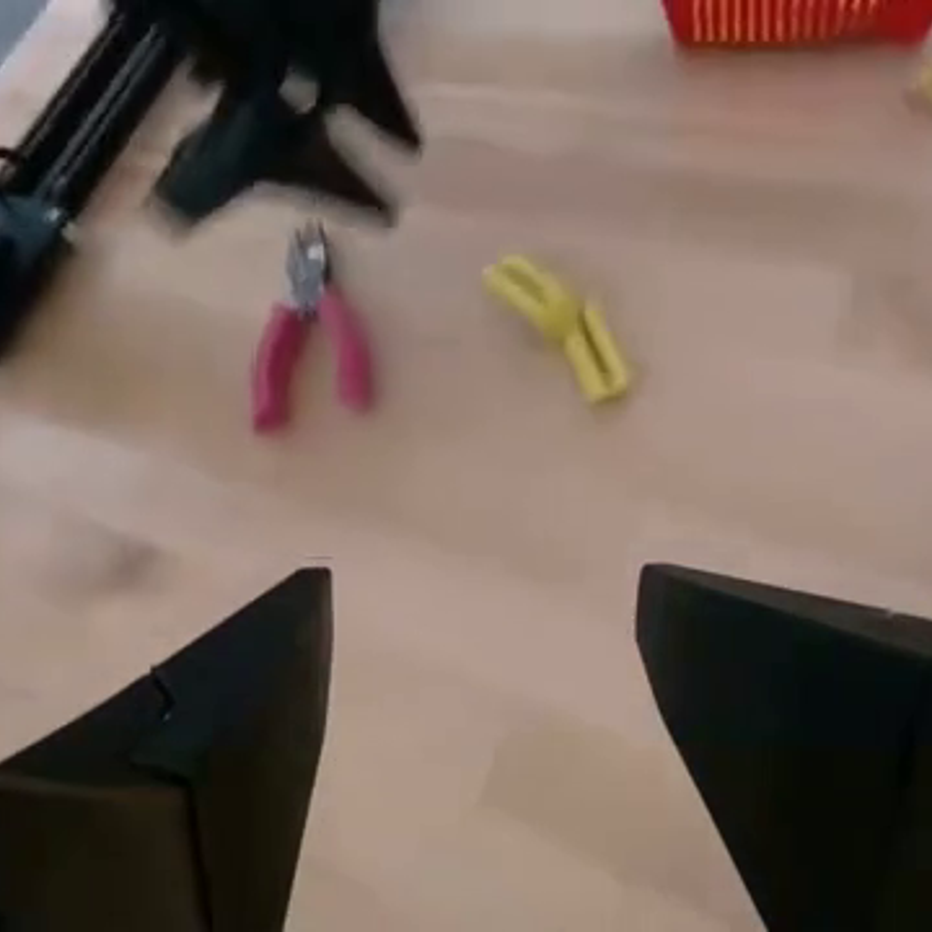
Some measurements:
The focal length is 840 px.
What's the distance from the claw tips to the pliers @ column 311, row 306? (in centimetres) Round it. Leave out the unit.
38

